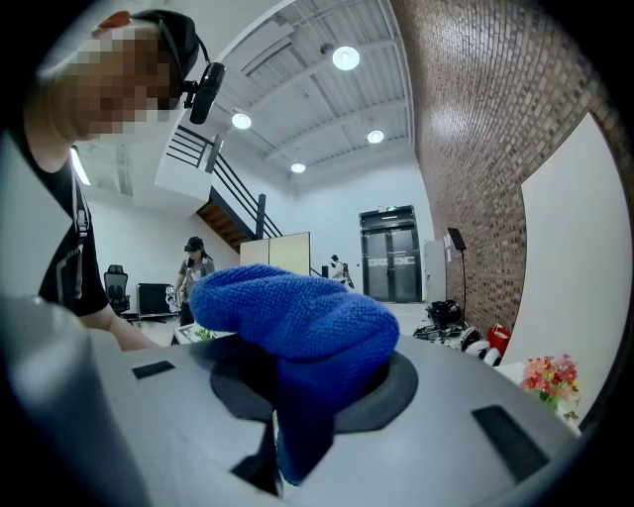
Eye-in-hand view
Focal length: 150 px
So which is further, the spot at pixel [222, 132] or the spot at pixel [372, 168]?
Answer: spot at pixel [372, 168]
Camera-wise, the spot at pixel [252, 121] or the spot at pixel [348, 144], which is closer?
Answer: spot at pixel [252, 121]
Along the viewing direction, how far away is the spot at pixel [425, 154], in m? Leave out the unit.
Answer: 3.34
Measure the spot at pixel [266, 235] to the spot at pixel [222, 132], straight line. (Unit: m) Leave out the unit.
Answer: 4.08
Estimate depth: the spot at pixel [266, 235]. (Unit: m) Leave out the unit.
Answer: 4.31
